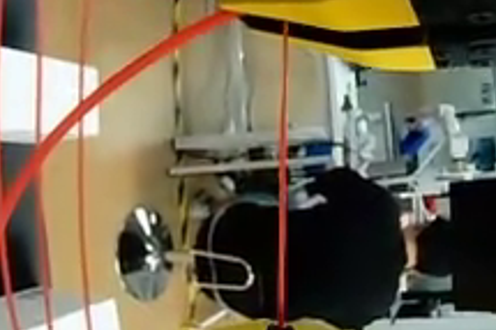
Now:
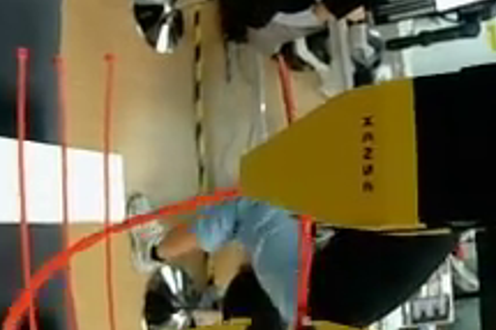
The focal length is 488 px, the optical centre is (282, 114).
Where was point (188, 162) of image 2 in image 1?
[164, 104]
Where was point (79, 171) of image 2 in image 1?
[54, 84]
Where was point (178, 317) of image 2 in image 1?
[151, 259]
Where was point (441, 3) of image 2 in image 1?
out of view
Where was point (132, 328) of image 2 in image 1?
[105, 270]
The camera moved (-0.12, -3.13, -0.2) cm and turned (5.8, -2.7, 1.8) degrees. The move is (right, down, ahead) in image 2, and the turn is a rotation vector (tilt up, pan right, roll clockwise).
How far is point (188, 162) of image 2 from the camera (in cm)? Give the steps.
In image 1: (164, 104)
Lens distortion: small
With the camera's turn undone = (164, 104) rotated by (-5.8, 2.7, -1.8) degrees = (188, 157)
Parallax in y = 157 - 162 = -5 px, too small to triangulate
Depth ≈ 209.6 cm
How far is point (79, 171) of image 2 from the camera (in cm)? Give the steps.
In image 1: (54, 84)
Lens distortion: too large to triangulate
Depth ≈ 38.1 cm
